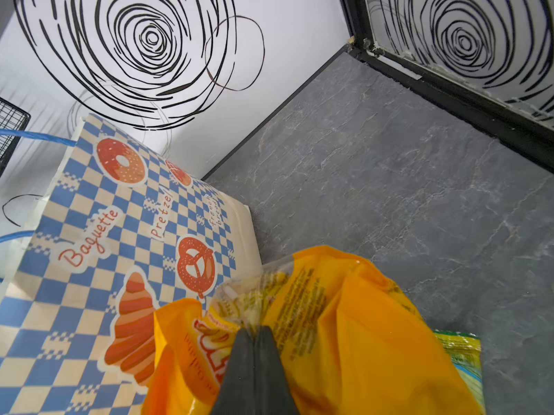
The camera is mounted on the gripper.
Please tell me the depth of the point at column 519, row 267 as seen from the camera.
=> 0.229 m
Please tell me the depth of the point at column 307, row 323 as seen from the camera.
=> 0.093 m
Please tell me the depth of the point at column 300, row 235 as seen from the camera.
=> 0.353 m
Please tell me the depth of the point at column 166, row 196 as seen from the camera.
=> 0.212 m
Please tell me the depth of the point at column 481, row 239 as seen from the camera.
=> 0.250 m
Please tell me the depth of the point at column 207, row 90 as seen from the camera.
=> 0.458 m
